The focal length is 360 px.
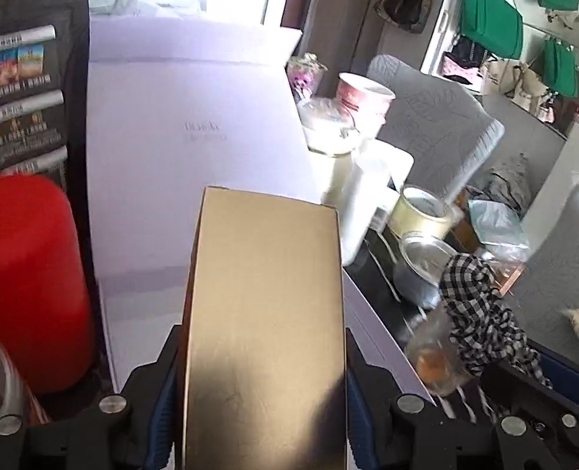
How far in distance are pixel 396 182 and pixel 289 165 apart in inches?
7.52

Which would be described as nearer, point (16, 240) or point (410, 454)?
point (410, 454)

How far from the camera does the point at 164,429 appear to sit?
7.5cm

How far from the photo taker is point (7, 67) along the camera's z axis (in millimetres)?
183

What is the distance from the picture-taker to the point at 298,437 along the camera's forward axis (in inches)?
3.32

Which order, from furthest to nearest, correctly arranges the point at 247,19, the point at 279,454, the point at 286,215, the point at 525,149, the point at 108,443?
the point at 525,149 → the point at 247,19 → the point at 286,215 → the point at 279,454 → the point at 108,443

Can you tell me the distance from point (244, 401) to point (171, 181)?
0.26 m

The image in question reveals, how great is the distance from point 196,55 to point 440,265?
0.39 m

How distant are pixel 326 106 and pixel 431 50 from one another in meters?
1.71

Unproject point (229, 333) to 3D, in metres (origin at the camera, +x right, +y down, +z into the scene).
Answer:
(-0.015, 0.025, 0.090)

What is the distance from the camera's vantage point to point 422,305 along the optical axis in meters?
0.41

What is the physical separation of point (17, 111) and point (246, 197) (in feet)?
0.74

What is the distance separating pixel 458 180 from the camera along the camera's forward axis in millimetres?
622

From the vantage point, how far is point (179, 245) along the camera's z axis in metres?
0.29

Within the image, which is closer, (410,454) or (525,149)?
(410,454)

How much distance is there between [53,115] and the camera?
22.8 cm

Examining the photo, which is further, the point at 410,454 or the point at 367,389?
the point at 367,389

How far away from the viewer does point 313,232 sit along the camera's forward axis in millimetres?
111

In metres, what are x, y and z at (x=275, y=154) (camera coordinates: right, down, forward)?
(-0.014, -0.082, 0.359)

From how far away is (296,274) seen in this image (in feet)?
0.34

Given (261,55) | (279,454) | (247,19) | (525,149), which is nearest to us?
(279,454)

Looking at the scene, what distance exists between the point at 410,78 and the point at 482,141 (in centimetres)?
31.8

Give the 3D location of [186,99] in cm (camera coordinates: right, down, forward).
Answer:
(-10.1, -13.6, 33.1)
